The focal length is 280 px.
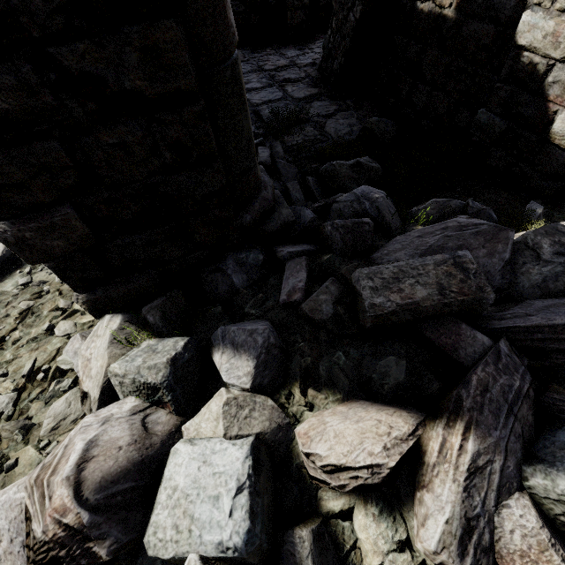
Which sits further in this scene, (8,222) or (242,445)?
(8,222)

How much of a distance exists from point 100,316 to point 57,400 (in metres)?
0.64

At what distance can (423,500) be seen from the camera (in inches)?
41.3

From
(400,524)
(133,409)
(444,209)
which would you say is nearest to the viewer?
(400,524)

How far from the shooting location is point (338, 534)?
1183 mm

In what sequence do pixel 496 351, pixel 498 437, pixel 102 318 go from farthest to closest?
pixel 102 318 → pixel 496 351 → pixel 498 437

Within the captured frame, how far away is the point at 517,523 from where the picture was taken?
1.02 m

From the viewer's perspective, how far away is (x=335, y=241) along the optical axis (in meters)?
2.09

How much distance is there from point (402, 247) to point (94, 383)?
2.22m

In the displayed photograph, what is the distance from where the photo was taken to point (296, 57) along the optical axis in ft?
27.7

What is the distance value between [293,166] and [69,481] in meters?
4.43

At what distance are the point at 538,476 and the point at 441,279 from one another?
874 mm

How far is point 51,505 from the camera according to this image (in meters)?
1.03

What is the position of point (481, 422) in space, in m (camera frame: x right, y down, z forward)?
(0.73, 0.52, 1.04)

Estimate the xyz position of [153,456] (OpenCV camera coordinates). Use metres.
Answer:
(-0.59, 0.79, 1.29)

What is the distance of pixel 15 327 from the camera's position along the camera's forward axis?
2.59 metres

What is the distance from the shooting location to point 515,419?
3.64 ft

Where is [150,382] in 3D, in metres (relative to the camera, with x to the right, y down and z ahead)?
(-0.70, 0.53, 1.50)

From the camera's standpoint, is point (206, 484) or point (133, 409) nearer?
point (206, 484)

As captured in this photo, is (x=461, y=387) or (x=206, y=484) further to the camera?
(x=206, y=484)

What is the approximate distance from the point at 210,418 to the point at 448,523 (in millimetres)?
1013

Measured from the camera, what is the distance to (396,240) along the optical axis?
2076 mm

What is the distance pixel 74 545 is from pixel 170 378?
26.3 inches
